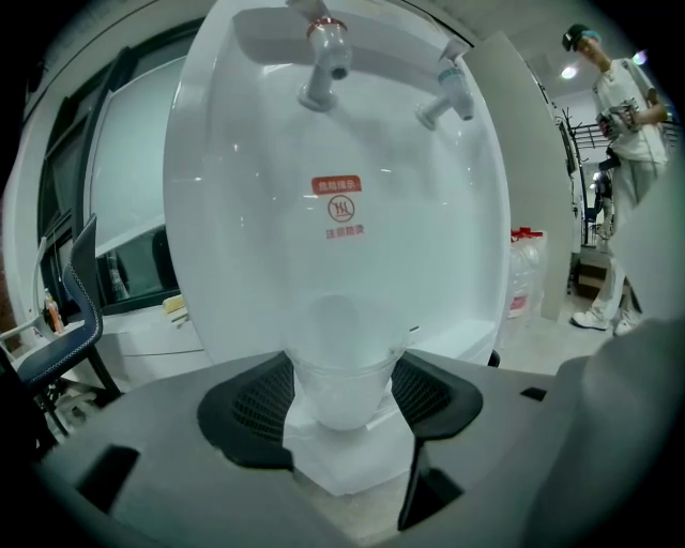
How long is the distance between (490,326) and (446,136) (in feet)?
0.763

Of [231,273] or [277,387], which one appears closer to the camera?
[277,387]

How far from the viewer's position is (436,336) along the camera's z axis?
0.521ft

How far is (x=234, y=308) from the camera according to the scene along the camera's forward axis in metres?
0.097

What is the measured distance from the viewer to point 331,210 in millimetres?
106

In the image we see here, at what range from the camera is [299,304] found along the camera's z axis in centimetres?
10.9

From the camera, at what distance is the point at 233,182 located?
8.1cm

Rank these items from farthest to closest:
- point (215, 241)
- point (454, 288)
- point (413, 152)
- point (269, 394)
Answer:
point (454, 288) → point (413, 152) → point (215, 241) → point (269, 394)

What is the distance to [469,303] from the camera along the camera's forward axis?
167mm

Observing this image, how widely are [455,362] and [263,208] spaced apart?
5.29 inches

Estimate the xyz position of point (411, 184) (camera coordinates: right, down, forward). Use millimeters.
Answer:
(57, -74, 121)

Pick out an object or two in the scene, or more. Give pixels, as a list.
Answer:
- clear plastic cup [339, 364]
- blue chair [62, 354]
- white water dispenser [353, 245]
- person [632, 162]

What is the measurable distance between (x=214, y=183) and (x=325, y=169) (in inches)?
2.88

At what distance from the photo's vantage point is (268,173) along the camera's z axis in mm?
88

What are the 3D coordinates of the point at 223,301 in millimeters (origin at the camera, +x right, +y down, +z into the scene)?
(-81, 20, 94)

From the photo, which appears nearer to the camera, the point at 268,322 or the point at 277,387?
the point at 277,387

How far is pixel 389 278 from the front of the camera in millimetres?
128

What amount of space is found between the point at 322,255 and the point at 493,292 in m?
0.211
